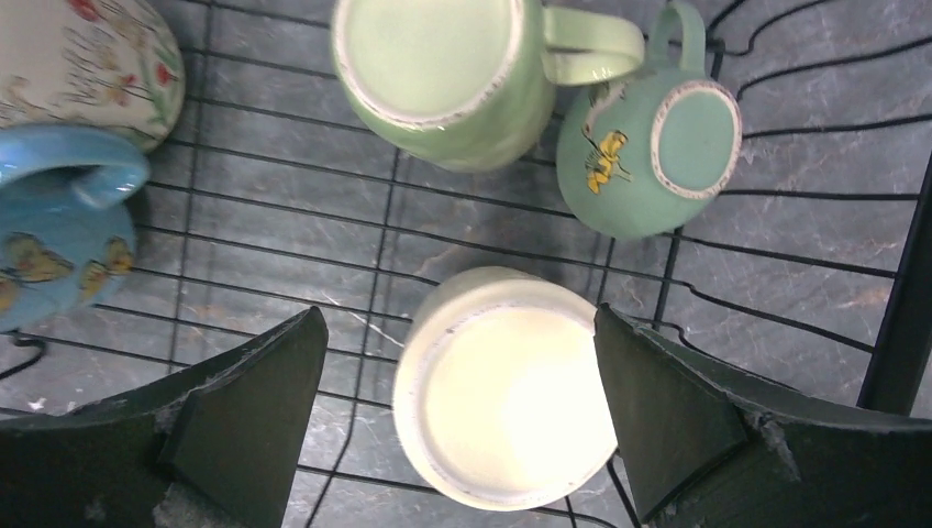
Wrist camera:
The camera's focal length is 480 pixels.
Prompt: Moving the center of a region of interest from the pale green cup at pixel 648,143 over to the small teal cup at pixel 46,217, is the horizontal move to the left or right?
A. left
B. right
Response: A

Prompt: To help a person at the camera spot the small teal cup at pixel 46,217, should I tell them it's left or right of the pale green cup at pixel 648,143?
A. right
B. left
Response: B

